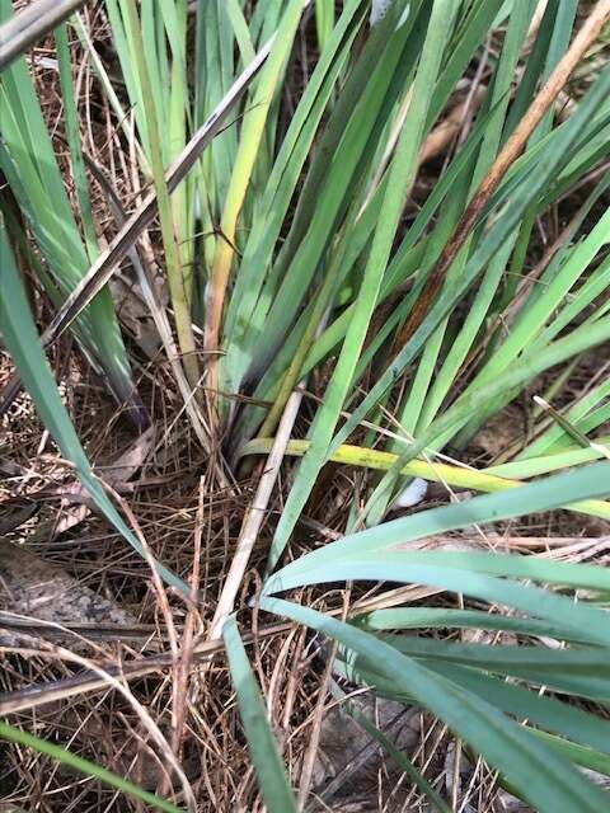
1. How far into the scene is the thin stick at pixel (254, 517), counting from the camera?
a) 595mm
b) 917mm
a
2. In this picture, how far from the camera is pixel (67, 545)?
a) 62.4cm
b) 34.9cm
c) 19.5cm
a
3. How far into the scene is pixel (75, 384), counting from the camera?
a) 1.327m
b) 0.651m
b
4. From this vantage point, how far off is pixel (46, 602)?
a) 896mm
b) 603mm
b
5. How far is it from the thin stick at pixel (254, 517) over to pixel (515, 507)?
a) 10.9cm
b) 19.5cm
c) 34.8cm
b
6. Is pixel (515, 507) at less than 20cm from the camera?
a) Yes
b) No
b
